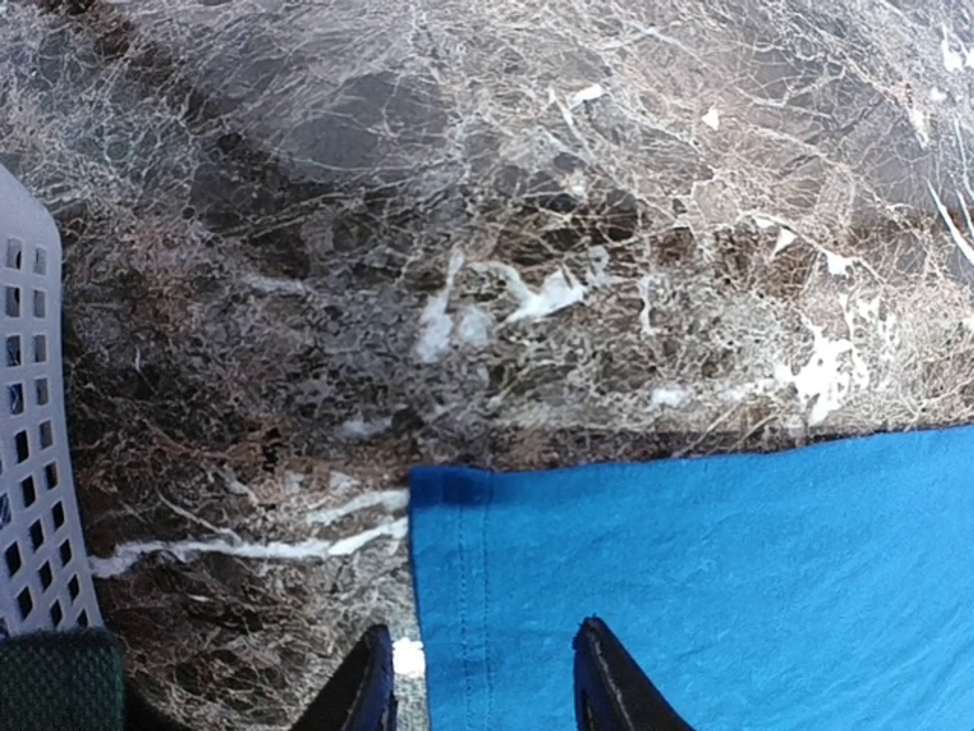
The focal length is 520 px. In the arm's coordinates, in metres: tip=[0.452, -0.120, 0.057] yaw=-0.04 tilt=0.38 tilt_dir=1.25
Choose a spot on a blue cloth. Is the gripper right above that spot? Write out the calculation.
Blue cloth: at (789, 590)
Going straight down, the gripper lands at: (470, 570)
Gap right in the picture ~ 0.105 m
Gap up in the picture ~ -0.025 m
Picture right, in the arm's axes = (cos(yaw), sin(yaw)) = (cos(-0.04), sin(-0.04)) = (0.999, -0.040)
Picture up, in the arm's axes = (-sin(yaw), cos(yaw)) = (0.040, 0.999)
Move = gap right * picture right + gap up * picture up = 0.105 * (0.999, -0.040) + (-0.025) * (0.040, 0.999) = (0.104, -0.029) m
Goal = tip + move = (0.452, -0.120) + (0.104, -0.029) = (0.556, -0.149) m
Length of the move = sqrt(0.104**2 + (-0.029)**2) = 0.108 m
Lined up (within 0.02 m)? 0.108 >= 0.02, so no
